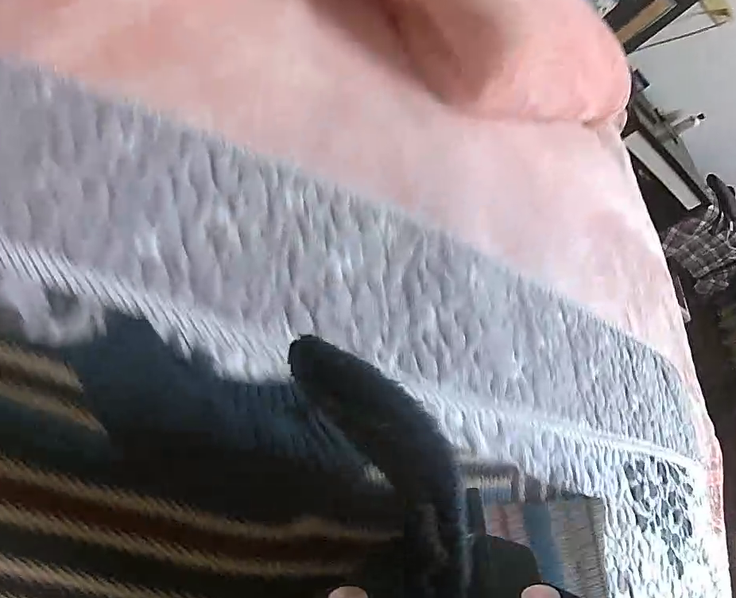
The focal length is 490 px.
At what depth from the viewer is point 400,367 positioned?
0.346 metres

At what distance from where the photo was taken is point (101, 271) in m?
0.262

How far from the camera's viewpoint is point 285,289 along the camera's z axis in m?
0.327

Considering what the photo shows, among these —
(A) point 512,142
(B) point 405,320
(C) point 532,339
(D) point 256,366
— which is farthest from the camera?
(A) point 512,142

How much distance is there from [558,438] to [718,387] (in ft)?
7.120

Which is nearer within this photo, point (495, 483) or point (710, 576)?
point (495, 483)

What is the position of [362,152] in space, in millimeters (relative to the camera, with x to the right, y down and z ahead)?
(-8, -136, 438)

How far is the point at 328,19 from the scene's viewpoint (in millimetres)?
520

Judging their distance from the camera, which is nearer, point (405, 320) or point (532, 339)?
point (405, 320)

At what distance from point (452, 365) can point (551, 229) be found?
0.293 metres

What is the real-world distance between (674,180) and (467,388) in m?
1.404

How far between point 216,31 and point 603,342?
1.773 ft

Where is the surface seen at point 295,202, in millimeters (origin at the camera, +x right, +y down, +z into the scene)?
(-56, -74, 366)

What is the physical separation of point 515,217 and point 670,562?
447mm

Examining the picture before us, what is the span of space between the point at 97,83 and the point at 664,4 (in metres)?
1.532

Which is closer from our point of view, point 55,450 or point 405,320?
point 55,450

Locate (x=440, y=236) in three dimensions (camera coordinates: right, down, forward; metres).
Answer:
(0.064, -0.057, 0.433)

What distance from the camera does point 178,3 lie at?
401mm

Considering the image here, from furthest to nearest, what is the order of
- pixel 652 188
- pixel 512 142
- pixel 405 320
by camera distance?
pixel 652 188 → pixel 512 142 → pixel 405 320

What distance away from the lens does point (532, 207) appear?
571 mm

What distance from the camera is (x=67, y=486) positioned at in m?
0.193

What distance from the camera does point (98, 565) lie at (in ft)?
0.597

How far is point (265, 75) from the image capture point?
41.5 cm
